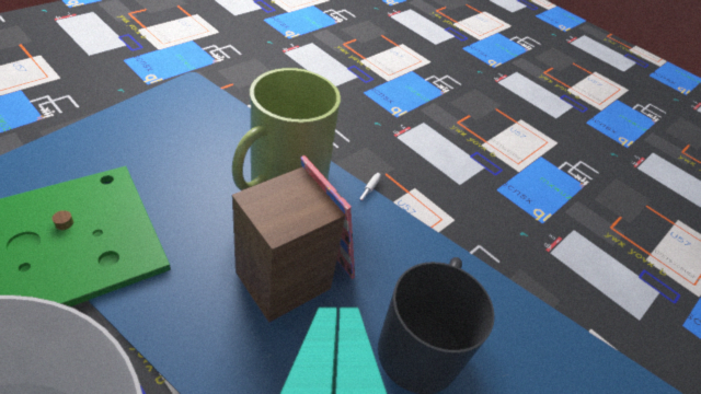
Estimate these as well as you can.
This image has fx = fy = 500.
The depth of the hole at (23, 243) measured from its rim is 4 mm.
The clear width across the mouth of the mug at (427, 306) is 71 mm.
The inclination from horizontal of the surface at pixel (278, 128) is 90 deg.
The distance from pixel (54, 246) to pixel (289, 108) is 246 mm.
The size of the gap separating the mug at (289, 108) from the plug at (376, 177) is 37 mm.
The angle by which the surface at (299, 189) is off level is 0 deg.
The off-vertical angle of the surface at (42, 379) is 51 deg.
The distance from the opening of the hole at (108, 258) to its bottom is 5 mm.
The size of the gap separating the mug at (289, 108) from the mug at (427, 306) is 147 mm.
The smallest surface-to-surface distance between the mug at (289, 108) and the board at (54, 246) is 82 mm.
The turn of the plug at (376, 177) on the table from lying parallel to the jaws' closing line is 64 deg.
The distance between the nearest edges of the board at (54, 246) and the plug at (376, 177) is 194 mm.
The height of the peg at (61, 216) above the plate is 9 mm.
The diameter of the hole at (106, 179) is 12 mm.
